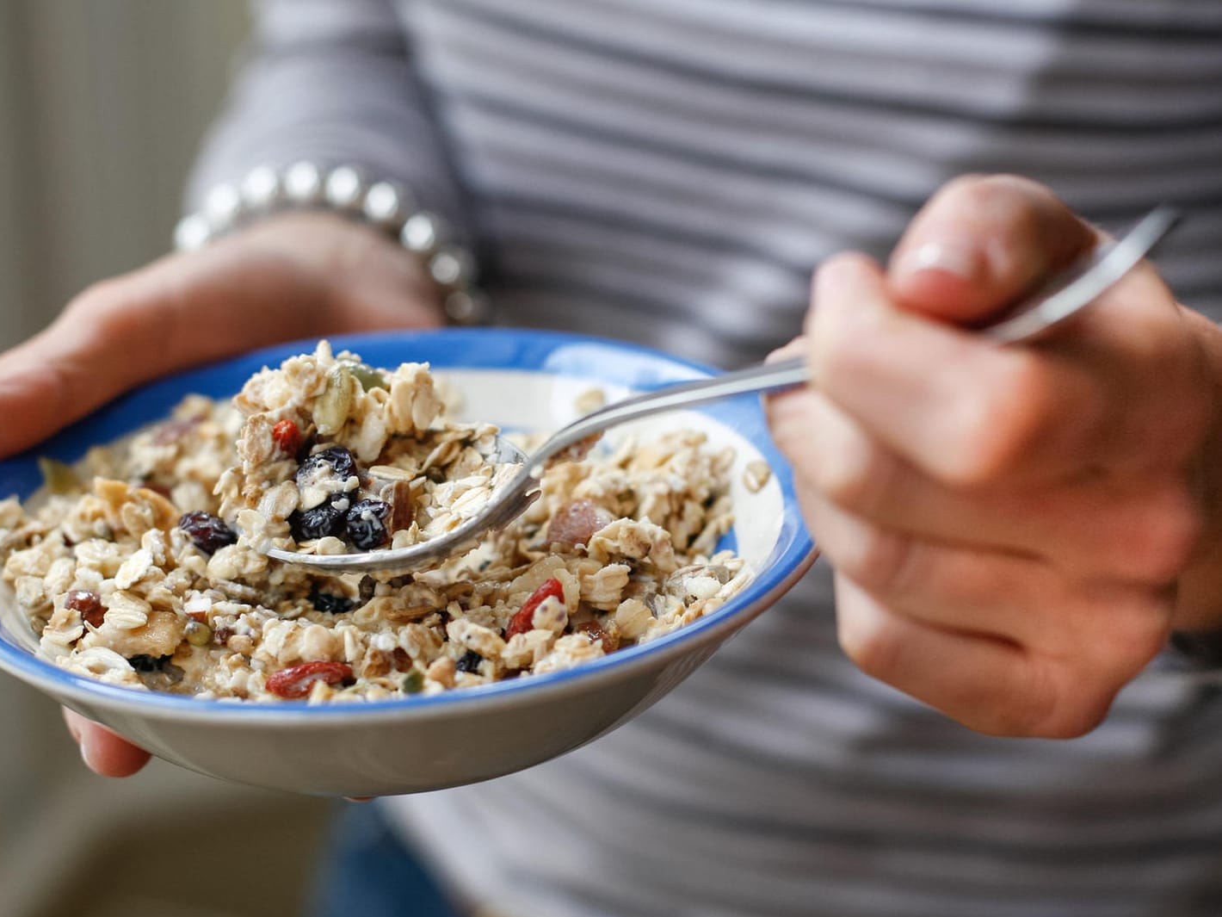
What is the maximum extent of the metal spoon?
17 centimetres
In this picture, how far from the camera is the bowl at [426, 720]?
33 centimetres
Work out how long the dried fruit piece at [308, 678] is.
2 centimetres
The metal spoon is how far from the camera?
33 centimetres
